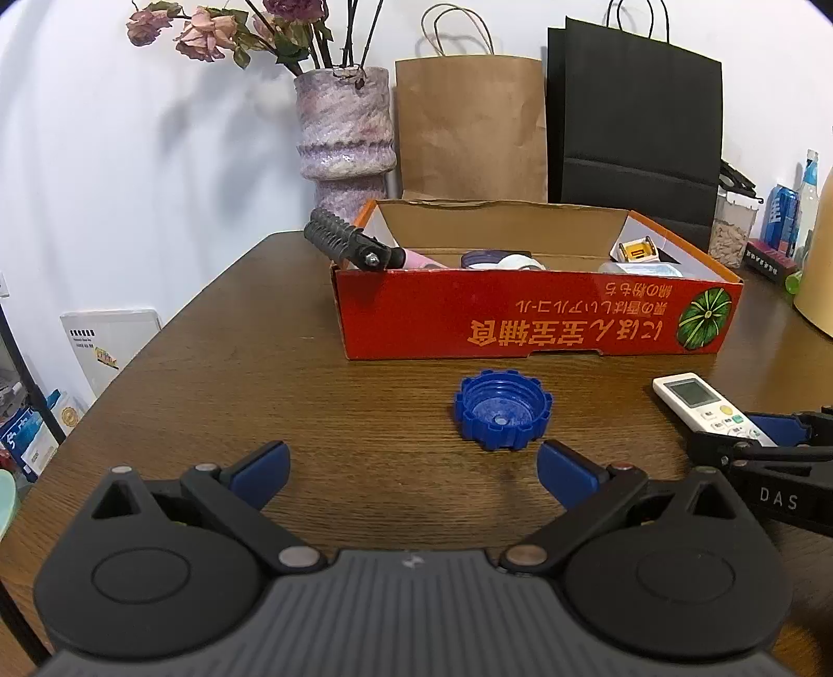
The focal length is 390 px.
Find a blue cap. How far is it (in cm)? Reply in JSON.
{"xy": [503, 409], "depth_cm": 21.5}
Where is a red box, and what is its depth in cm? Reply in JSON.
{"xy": [537, 326], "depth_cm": 25.4}
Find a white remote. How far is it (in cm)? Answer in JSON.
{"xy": [701, 404], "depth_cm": 19.6}
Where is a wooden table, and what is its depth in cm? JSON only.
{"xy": [235, 365], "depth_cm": 27.3}
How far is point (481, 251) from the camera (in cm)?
43.0
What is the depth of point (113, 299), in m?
0.708
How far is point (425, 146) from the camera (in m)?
0.476
